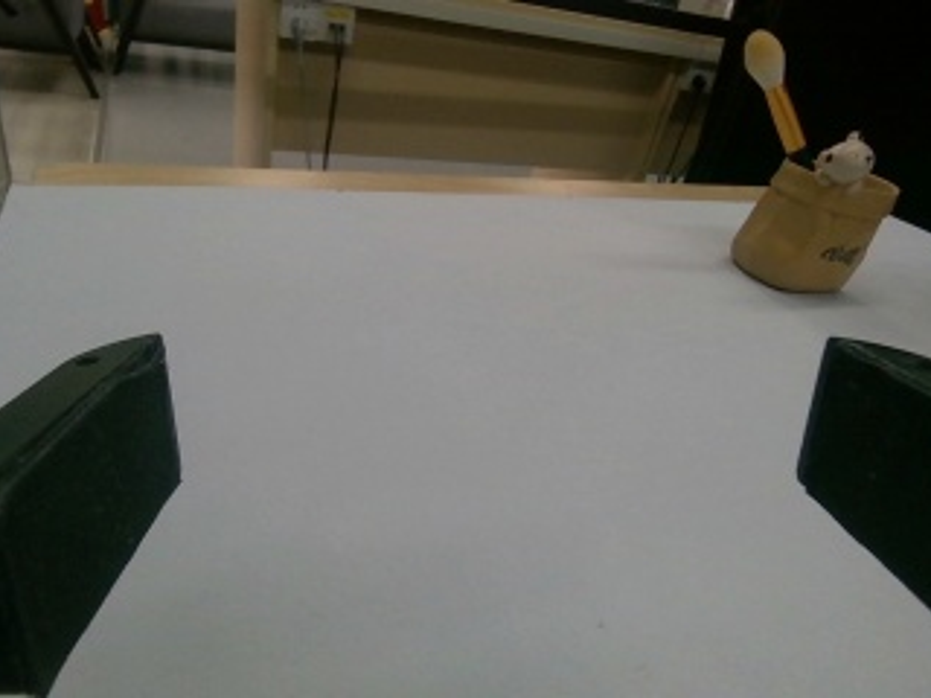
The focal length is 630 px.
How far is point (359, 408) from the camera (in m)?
0.261
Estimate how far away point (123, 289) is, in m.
0.302
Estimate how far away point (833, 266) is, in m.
0.424
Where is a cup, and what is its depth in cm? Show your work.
Position in the image: (804, 237)
Opposite edges: (763, 195), (863, 254)
Size in pixels = √((863 - 763)² + (254 - 195)²) = 116 px
True size ≈ 7.6 cm
Distance = focal length × true size / size in pixels = 630 × 7.6 / 116 = 41.3 cm
